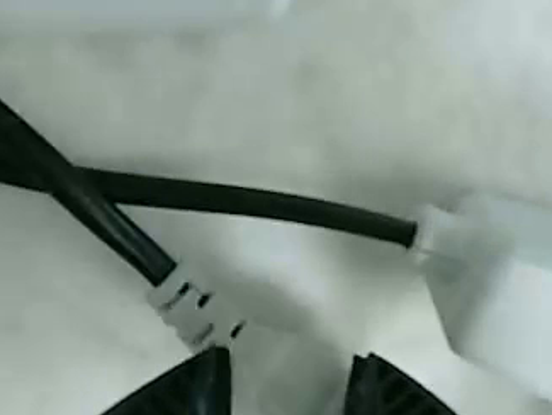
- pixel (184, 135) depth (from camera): 12 centimetres
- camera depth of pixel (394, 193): 12 centimetres
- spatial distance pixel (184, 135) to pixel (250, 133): 1 centimetre
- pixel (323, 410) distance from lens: 12 centimetres
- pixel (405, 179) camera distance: 12 centimetres
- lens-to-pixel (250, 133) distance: 12 centimetres
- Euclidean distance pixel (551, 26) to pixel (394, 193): 3 centimetres
